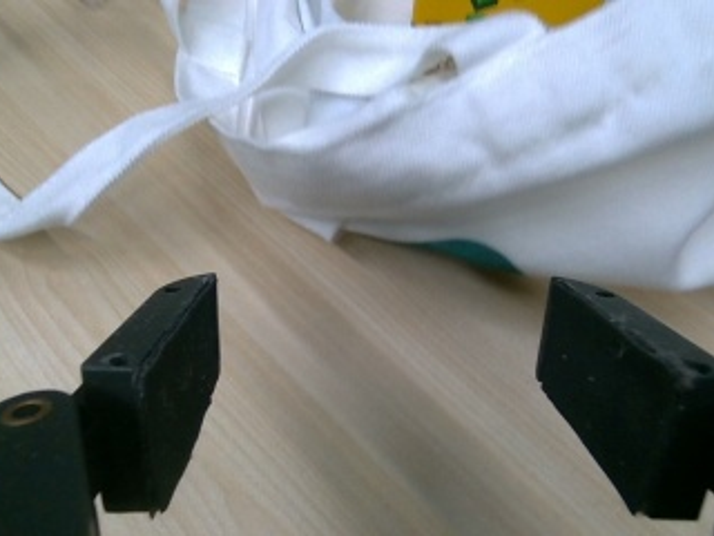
Please compare the spot at pixel 304,490 and the spot at pixel 137,470 and say which is nearer to the camera.
Options: the spot at pixel 304,490 | the spot at pixel 137,470
the spot at pixel 137,470
So how far is the spot at pixel 137,470 from the spot at pixel 304,490?
Options: 9.5 centimeters | 19.0 centimeters
9.5 centimeters
Taking depth into account, what's the distance between the spot at pixel 619,54 and the spot at pixel 625,465?
Options: 8.9 centimeters | 12.8 centimeters | 26.4 centimeters | 18.4 centimeters
8.9 centimeters
Can you tell how far the spot at pixel 625,465 is from the camera?
Options: 7.6 centimeters | 16.4 centimeters
7.6 centimeters
Next: the spot at pixel 674,385 or the spot at pixel 251,36, which is closer to the camera?
Options: the spot at pixel 674,385 | the spot at pixel 251,36
the spot at pixel 674,385
How far into the scene is the spot at pixel 688,420, counting from the camera?
Options: 6.7 centimeters | 9.7 centimeters
6.7 centimeters
Say whether the spot at pixel 619,54 is located less than 5.7 centimeters from the camera that shot this.
Options: Yes | No
No
